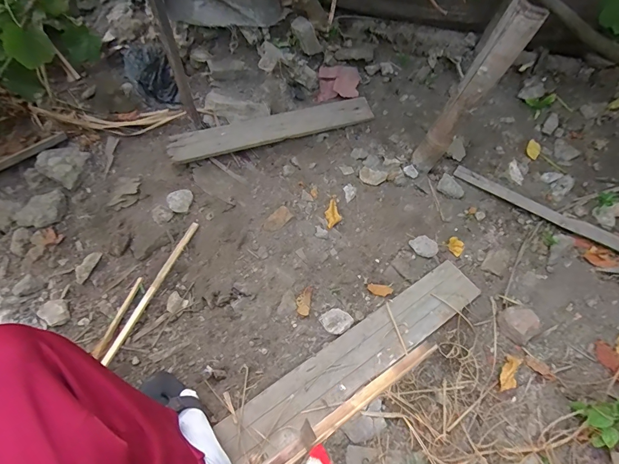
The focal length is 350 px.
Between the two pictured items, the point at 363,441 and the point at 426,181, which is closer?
the point at 363,441

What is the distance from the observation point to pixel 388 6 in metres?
1.10

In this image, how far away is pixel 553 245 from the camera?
34.62 inches

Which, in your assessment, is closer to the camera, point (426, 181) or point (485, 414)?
point (485, 414)

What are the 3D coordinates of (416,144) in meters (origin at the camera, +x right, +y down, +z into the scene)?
(0.311, -0.256, 1.021)

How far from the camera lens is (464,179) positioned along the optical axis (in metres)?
0.97

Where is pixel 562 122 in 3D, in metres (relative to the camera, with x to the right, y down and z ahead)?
(0.763, -0.329, 1.058)

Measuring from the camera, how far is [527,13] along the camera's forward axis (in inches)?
24.52

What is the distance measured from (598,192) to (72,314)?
4.450ft

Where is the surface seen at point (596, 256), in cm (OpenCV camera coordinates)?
(71.6, 6.1, 87.7)

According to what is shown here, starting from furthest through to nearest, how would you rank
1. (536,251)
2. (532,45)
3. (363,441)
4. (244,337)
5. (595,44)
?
(532,45) → (595,44) → (536,251) → (244,337) → (363,441)

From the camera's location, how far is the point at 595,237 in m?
0.89

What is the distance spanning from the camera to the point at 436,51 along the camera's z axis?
3.654 feet

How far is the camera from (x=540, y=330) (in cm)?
80.0

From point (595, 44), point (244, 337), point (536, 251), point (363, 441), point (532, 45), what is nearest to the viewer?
point (363, 441)

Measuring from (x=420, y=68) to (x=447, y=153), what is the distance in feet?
1.10

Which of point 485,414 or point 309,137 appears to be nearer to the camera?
point 485,414

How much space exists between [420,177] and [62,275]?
948 mm

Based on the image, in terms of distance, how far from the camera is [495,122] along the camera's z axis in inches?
42.25

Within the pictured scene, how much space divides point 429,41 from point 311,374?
105.7 centimetres

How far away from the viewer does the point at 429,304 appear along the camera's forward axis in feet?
2.68

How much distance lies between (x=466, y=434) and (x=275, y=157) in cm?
79.0

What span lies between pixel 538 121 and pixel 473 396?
0.84 metres
